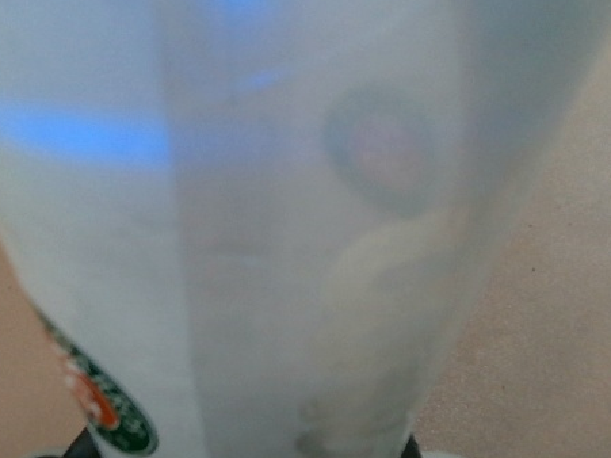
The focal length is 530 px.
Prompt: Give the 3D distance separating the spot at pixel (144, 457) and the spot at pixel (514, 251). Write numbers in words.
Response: twenty-one centimetres

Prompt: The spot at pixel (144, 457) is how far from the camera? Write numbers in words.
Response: nine centimetres

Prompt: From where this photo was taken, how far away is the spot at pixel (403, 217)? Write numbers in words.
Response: seven centimetres

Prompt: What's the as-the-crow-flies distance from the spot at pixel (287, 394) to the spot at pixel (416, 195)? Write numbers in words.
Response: four centimetres

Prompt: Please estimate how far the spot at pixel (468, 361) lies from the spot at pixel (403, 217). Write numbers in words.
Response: sixteen centimetres

